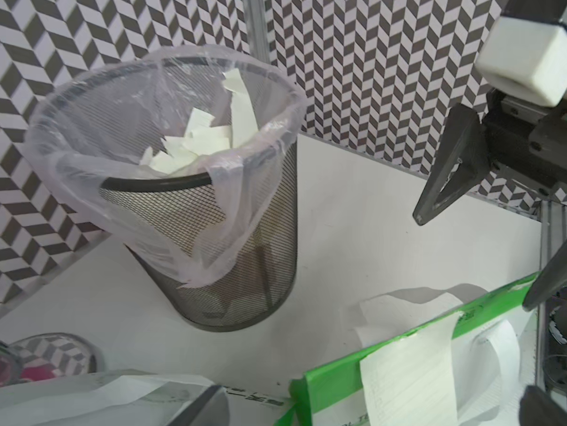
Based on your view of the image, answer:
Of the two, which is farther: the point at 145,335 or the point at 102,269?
the point at 102,269

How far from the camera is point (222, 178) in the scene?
27.5 centimetres

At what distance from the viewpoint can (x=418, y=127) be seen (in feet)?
2.238

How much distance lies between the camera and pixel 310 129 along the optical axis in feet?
2.837

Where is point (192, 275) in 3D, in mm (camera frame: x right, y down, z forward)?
(-83, 58, 340)

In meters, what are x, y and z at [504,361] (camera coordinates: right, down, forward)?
(0.167, 0.106, 0.210)

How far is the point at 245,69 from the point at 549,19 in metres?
0.364

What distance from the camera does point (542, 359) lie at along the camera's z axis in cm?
38.1

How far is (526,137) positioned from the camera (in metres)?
0.181

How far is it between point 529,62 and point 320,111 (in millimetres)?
723

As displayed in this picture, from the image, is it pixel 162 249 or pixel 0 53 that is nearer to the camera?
pixel 162 249

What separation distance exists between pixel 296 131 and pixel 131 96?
0.678ft

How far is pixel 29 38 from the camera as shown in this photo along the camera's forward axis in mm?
478

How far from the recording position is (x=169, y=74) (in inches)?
16.87

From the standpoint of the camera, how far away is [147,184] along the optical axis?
10.95 inches

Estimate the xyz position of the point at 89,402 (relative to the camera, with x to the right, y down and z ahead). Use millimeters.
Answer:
(-130, 123, 260)

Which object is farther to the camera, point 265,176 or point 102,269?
point 102,269

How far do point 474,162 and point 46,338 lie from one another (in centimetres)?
54.4

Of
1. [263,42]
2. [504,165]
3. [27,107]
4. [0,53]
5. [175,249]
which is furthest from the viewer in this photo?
[263,42]

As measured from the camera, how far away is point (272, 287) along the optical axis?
45.0 cm

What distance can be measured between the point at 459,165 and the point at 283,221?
221mm

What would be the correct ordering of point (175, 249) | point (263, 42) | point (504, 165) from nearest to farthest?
point (504, 165)
point (175, 249)
point (263, 42)

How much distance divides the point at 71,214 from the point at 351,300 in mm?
460
